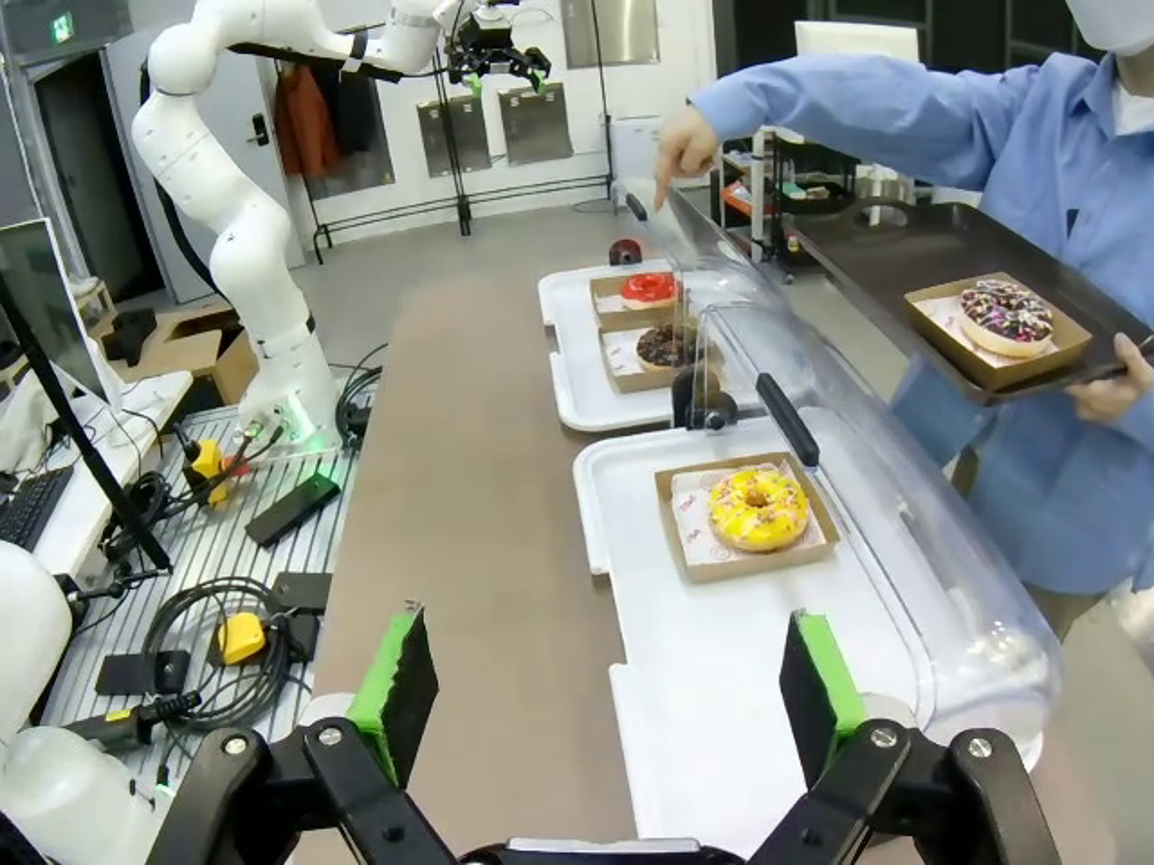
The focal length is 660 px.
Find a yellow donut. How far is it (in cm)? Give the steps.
Location: (760, 509)
Edge pixels: (709, 510), (808, 510)
Size in pixels = 808 - 709 = 99 px
Physical size: about 9.2 cm
Depth = focal length * physical size / size in pixels = 660 * 9.2 / 99 = 61.3 cm
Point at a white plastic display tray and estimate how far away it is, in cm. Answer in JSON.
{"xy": [707, 739], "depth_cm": 43.7}
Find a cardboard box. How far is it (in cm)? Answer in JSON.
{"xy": [803, 554], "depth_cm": 54.7}
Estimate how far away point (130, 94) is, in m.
2.97
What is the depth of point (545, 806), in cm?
41.9
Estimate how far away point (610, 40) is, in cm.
344.7
